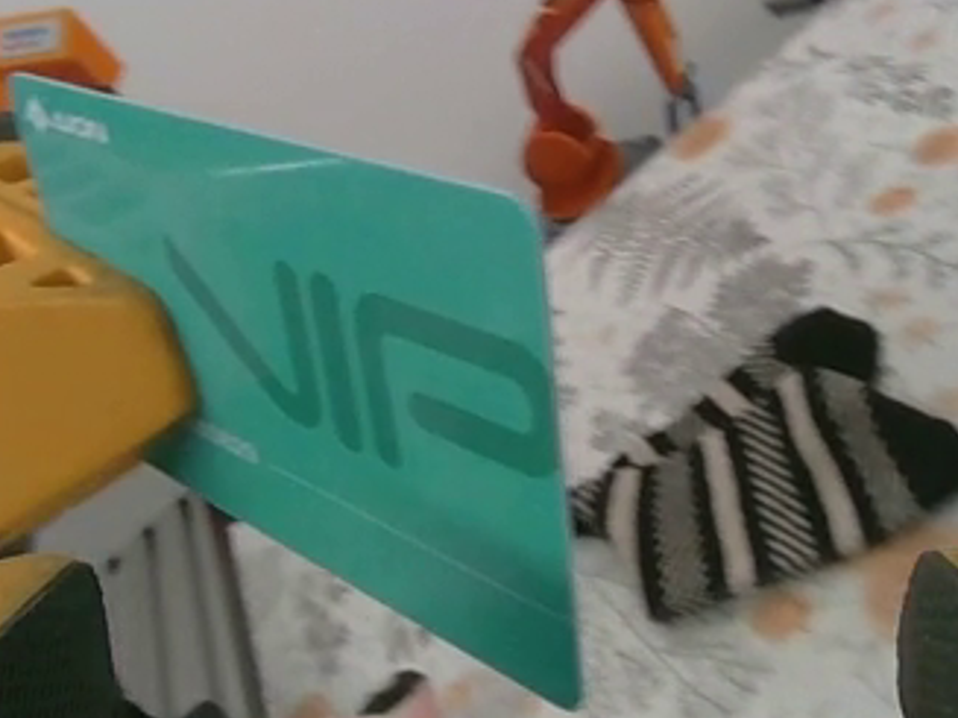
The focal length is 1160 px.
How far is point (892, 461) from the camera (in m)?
0.42
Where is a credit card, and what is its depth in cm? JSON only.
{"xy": [326, 370], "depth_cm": 11.8}
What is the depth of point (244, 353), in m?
0.13
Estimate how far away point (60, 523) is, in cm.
74.6
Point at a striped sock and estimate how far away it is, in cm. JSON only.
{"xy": [774, 473], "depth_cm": 45.1}
